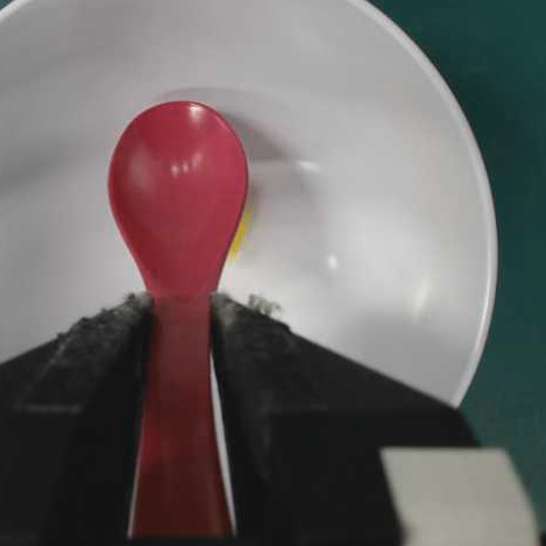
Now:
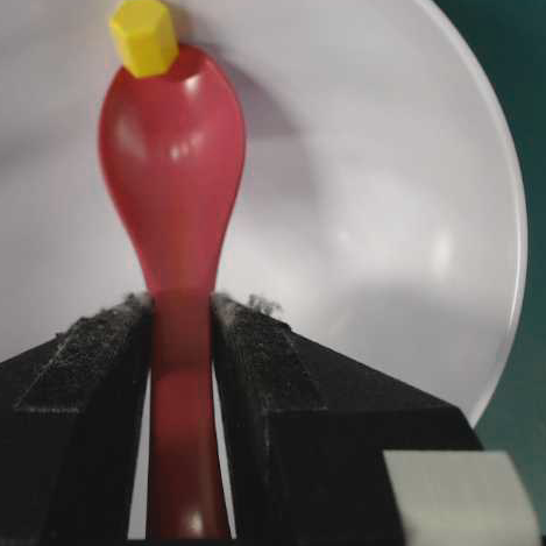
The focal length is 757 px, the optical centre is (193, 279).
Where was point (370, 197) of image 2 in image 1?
[363, 227]
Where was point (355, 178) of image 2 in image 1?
[350, 209]
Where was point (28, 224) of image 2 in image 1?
[43, 232]
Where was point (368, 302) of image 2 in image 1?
[356, 324]
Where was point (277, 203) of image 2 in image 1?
[276, 228]
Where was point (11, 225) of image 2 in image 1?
[27, 231]
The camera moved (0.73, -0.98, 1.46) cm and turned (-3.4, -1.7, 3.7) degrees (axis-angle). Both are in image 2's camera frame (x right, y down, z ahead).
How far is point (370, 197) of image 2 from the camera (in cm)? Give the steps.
Match in image 1: (363, 227)
Lens distortion: small
Without the rotation = (363, 227) rotated by (3.4, 1.7, -3.7) degrees = (383, 169)
Parallax in y = 169 - 197 = -28 px
Pixels from centre = 169 - 279 = -110 px
Depth = (focal length × move down - pixels from centre × move ahead) / parallax = (757 × (-0.98) - (-110) × 1.46) / (-28) = (-741.86 - (-160.6)) / (-28) = -581.26 / (-28) = 20.8 cm
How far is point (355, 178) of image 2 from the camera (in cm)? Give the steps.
Match in image 1: (350, 209)
Lens distortion: small
Without the rotation = (350, 209) rotated by (3.4, 1.7, -3.7) degrees = (368, 152)
Parallax in y = 152 - 178 = -26 px
Pixels from centre = 152 - 279 = -127 px
Depth = (focal length × move down - pixels from centre × move ahead) / parallax = (757 × (-0.98) - (-127) × 1.46) / (-26) = (-741.86 - (-185.42)) / (-26) = -556.44 / (-26) = 21.4 cm
